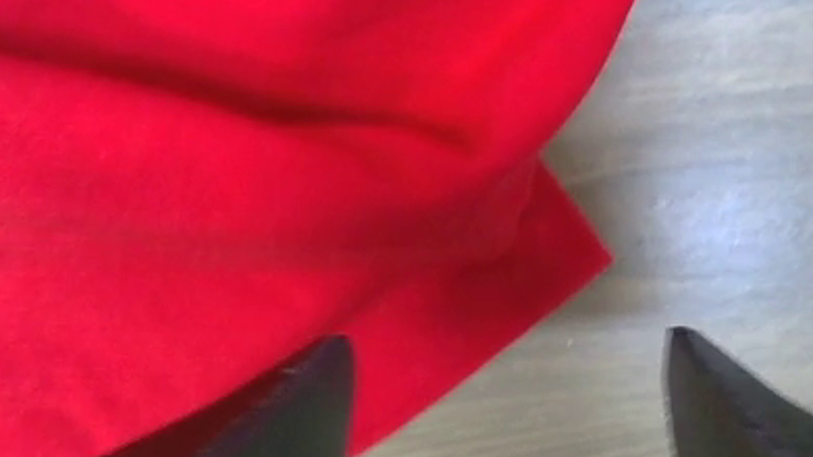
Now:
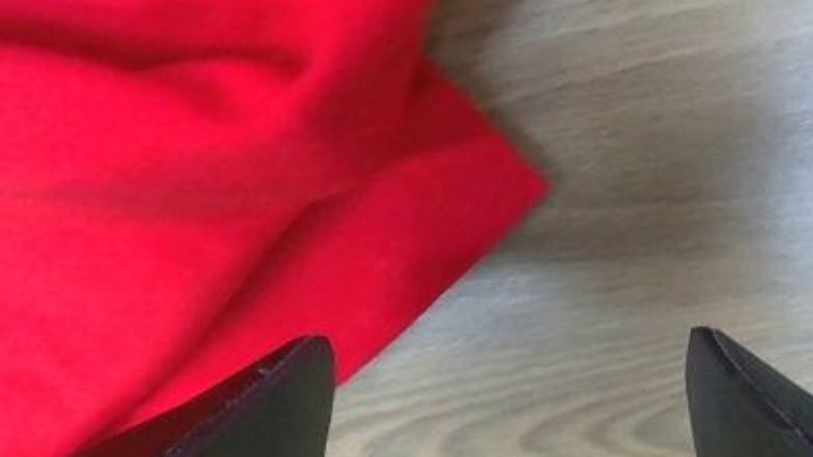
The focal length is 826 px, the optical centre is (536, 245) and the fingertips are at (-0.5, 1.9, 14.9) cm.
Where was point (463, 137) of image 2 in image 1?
[539, 210]
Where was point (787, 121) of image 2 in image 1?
out of view
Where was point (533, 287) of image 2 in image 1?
[574, 350]
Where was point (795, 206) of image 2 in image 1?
out of view
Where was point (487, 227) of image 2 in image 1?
[549, 293]
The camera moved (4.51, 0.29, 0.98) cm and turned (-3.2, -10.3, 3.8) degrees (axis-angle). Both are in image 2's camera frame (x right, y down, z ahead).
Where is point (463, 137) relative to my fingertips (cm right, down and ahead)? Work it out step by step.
Match in image 1: (539, 210)
Lens distortion: small
With the camera's turn undone = (539, 210) rotated by (3.2, 10.3, -3.8) degrees = (685, 157)
Shift in x = 685 - 463 = 222 px
Pixels from centre = 685 - 536 = 149 px
Depth = (focal length * move right - pixels from centre * move ahead) / shift = (826 * 4.51 - 149 * 0.98) / 222 = (3725.26 - 146.02) / 222 = 3579.24 / 222 = 16.1 cm
Right of the camera = (x - centre x) * depth / focal length = (463 - 536) * 16.1 / 826 = -1.4 cm
Down from the camera = (y - centre y) * depth / focal length = (137 - 245) * 16.1 / 826 = -2.1 cm
From the fingertips = (right, down, depth) - fingertips = (-1.4, -2.1, 16.1) - (-0.5, 1.9, 14.9) = (-0.9, -4.0, 1.2) cm
Between the fingers? no
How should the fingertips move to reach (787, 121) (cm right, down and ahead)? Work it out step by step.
Match in image 1: out of view, so can't triangulate
Estimated depth ~ 15.6 cm
Right of the camera = (x - centre x) * depth / focal length = (787 - 536) * 15.6 / 826 = 4.7 cm
Down from the camera = (y - centre y) * depth / focal length = (121 - 245) * 15.6 / 826 = -2.3 cm
From the fingertips = (right, down, depth) - fingertips = (4.7, -2.3, 15.6) - (-0.5, 1.9, 14.9) = (5.2, -4.2, 0.7) cm
Between the fingers? no
